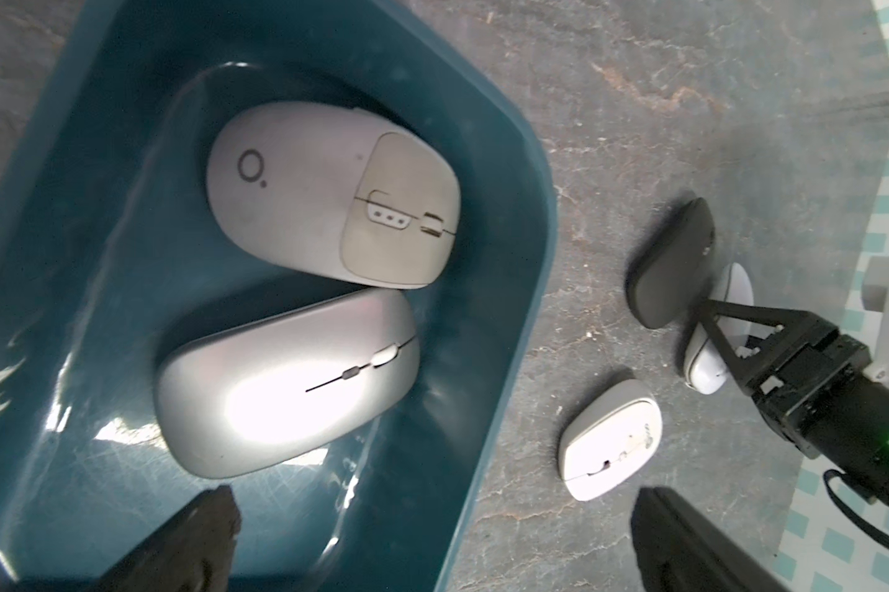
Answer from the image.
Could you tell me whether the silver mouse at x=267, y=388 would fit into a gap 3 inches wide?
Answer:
yes
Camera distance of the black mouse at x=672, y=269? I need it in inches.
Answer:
12.2 inches
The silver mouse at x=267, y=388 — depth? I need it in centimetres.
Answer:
16.2 centimetres
